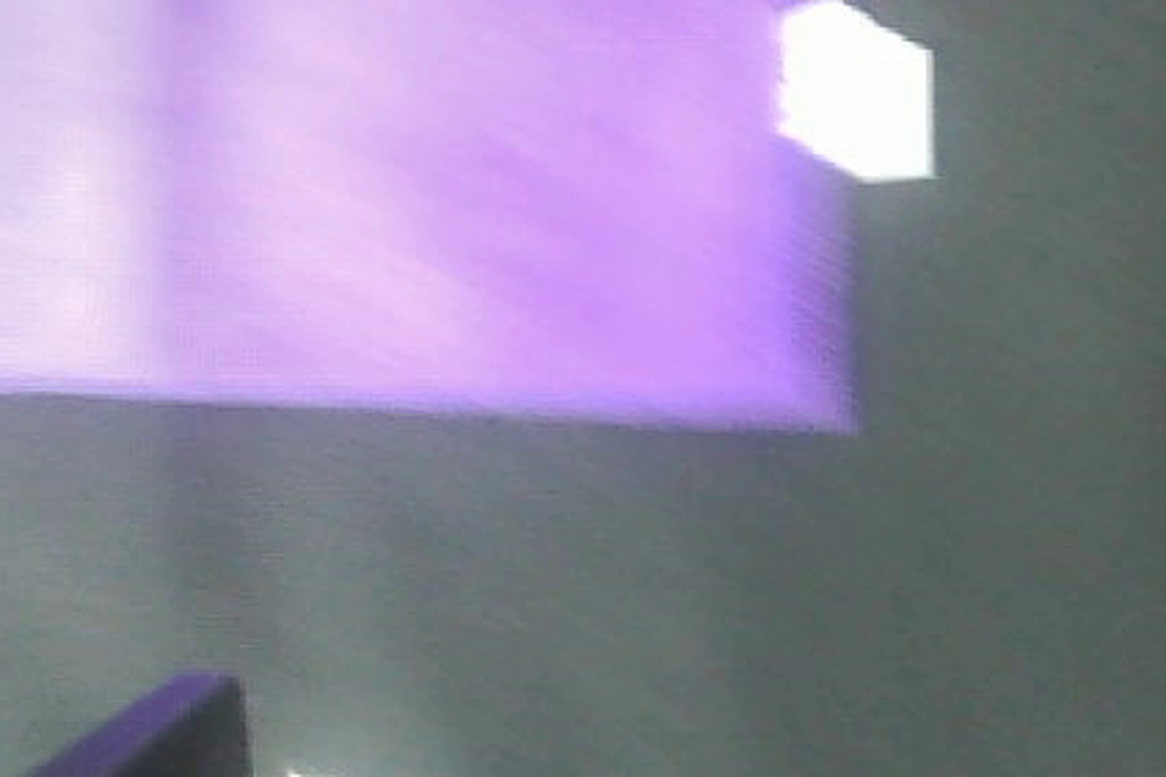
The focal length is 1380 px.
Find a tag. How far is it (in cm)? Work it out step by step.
Pixel: (855, 89)
Endpoints: (854, 6), (854, 177)
Size in pixels = 177 − 6 = 171 px
True size ≈ 3.4 cm
Distance from the camera = focal length × true size / size in pixels = 1380 × 3.4 / 171 = 27.4 cm
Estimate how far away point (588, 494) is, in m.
0.309
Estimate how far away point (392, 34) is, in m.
0.325
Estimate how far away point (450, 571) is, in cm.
32.6
